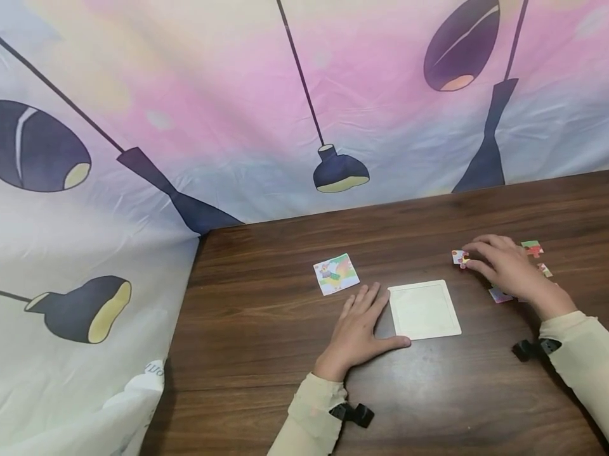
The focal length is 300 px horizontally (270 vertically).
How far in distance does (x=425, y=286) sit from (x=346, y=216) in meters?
0.258

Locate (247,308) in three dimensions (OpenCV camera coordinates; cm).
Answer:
(-11.2, 18.0, 62.3)

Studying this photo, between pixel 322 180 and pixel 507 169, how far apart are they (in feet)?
1.287

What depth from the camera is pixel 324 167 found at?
1.861 ft

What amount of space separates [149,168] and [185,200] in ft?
0.351

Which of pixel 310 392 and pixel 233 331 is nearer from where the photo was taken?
pixel 310 392

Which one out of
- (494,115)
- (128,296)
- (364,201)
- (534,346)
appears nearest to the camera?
(534,346)

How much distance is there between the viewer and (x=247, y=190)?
64.8cm

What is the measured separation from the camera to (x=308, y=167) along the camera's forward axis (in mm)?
556

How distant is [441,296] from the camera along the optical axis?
0.514 meters

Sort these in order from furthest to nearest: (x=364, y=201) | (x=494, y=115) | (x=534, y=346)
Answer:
(x=364, y=201), (x=494, y=115), (x=534, y=346)

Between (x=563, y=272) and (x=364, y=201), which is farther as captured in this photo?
(x=364, y=201)

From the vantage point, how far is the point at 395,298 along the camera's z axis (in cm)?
54.0

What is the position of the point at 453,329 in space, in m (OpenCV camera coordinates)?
(0.250, 0.190, 0.476)

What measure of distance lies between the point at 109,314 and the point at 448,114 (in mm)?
644

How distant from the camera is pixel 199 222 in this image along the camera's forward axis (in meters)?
0.732

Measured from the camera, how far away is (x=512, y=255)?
44.2 centimetres

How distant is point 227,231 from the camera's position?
0.776 meters

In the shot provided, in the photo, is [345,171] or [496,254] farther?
[345,171]

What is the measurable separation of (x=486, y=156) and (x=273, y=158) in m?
0.413

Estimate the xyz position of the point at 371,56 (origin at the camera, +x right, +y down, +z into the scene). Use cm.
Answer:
(8.8, -24.9, 38.1)

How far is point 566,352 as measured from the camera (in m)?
0.351

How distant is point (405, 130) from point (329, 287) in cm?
35.7
